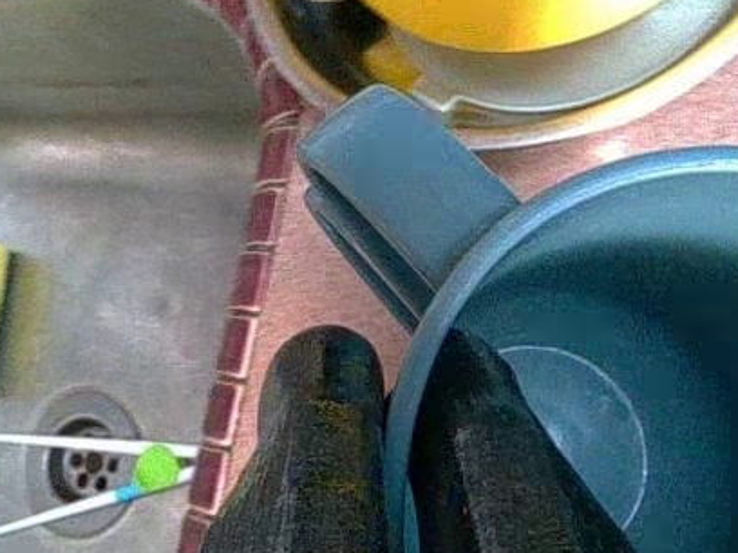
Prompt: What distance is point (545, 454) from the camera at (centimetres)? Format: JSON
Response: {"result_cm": 7.0}

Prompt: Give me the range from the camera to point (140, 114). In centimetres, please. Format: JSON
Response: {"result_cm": 38.7}

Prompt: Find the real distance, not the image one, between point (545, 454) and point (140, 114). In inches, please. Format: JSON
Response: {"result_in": 14.2}

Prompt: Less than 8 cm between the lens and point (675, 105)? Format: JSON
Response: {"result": false}

